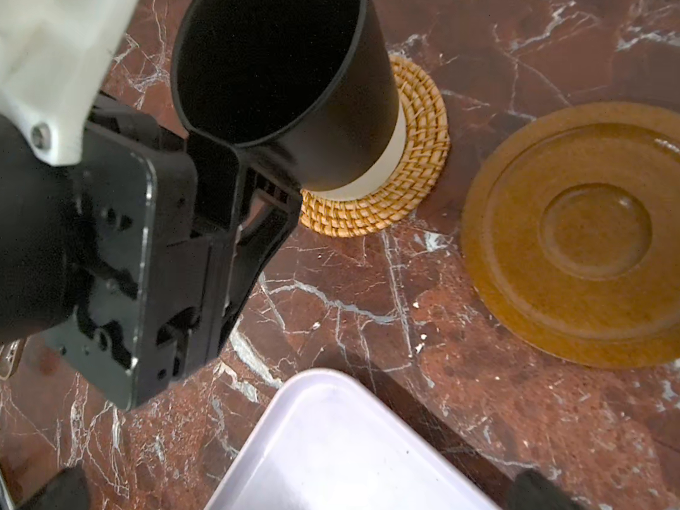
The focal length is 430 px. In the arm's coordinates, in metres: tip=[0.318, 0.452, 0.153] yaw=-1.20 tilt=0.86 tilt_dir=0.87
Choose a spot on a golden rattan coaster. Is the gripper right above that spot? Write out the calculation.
Golden rattan coaster: pixel (417, 170)
Spot straight below the gripper: (423, 420)
Error right in the picture ≈ 0.008 m
Error up in the picture ≈ 0.120 m
Picture right, in the arm's axes = (cos(yaw), sin(yaw)) = (cos(-1.20), sin(-1.20)) = (0.362, -0.932)
Picture up, in the arm's axes = (-sin(yaw), cos(yaw)) = (0.932, 0.362)
Move = error right · picture right + error up · picture up = 0.008 · (0.362, -0.932) + 0.120 · (0.932, 0.362) = (0.115, 0.036) m
New position = tip + move = (0.318, 0.452) + (0.115, 0.036) = (0.433, 0.488) m
Length of the move = √(0.115² + 0.036²) = 0.121 m
Lined up (within 0.02 m)? 0.121 ≥ 0.02, so no
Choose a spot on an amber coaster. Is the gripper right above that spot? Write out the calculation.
Amber coaster: pixel (616, 233)
Spot straight below the gripper: (423, 420)
Error right in the picture ≈ 0.090 m
Error up in the picture ≈ 0.076 m
Picture right, in the arm's axes = (cos(yaw), sin(yaw)) = (cos(-1.20), sin(-1.20)) = (0.362, -0.932)
Picture up, in the arm's axes = (-sin(yaw), cos(yaw)) = (0.932, 0.362)
Move = error right · picture right + error up · picture up = 0.090 · (0.362, -0.932) + 0.076 · (0.932, 0.362) = (0.103, -0.056) m
New position = tip + move = (0.318, 0.452) + (0.103, -0.056) = (0.421, 0.396) m
Length of the move = √(0.103² + (-0.056)²) = 0.117 m
Lined up (within 0.02 m)? 0.117 ≥ 0.02, so no
